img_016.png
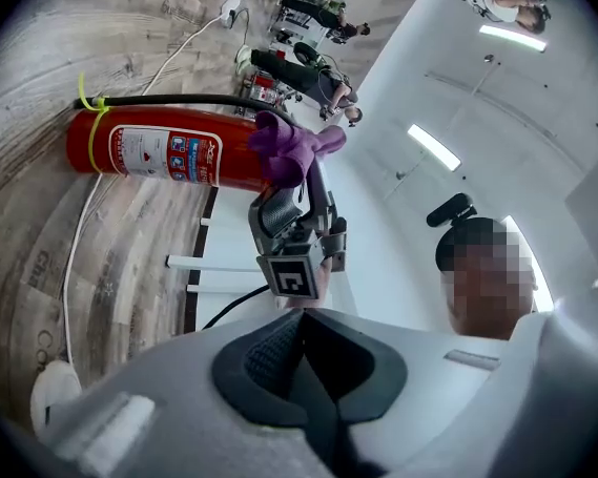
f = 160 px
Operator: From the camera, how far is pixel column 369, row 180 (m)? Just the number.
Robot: 3.38
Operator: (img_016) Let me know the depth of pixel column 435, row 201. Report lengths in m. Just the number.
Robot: 2.10
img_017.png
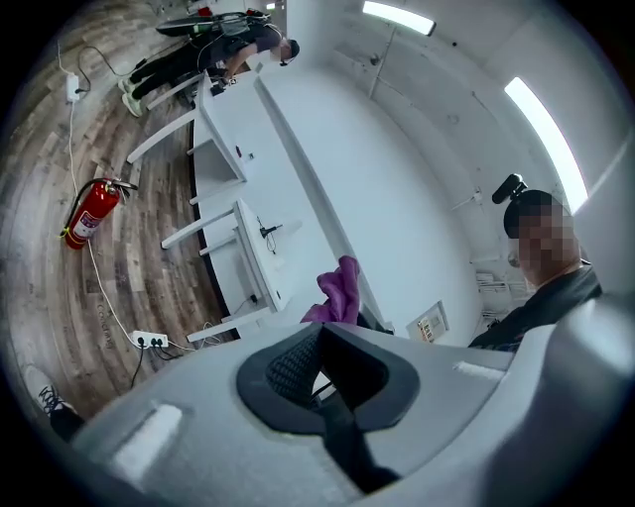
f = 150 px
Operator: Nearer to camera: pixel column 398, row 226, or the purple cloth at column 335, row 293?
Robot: purple cloth at column 335, row 293
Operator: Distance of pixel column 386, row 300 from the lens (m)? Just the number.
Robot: 1.35
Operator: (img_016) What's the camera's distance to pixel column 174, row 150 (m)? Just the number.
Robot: 0.17
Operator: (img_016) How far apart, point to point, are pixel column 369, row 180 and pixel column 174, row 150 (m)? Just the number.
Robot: 3.89
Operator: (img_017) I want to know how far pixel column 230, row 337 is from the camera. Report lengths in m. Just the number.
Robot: 1.21
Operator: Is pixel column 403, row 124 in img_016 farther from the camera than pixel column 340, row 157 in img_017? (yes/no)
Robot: yes
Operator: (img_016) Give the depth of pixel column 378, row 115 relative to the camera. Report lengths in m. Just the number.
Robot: 2.90
